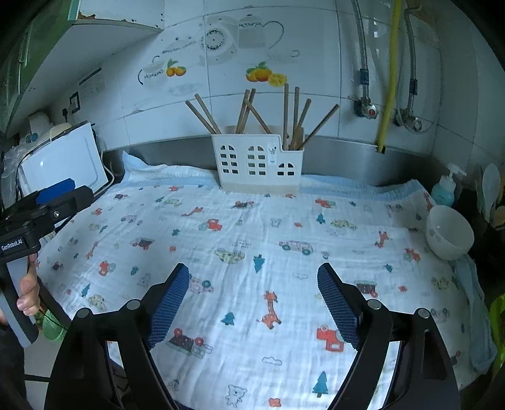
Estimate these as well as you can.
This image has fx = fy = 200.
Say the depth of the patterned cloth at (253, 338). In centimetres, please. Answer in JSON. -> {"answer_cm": 19.5}
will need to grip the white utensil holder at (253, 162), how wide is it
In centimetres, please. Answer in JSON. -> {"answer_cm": 18.7}
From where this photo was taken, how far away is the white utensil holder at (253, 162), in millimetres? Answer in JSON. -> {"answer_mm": 402}
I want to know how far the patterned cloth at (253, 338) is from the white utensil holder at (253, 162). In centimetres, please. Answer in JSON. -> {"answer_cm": 32.7}
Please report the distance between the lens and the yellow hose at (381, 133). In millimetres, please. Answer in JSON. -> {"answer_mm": 388}
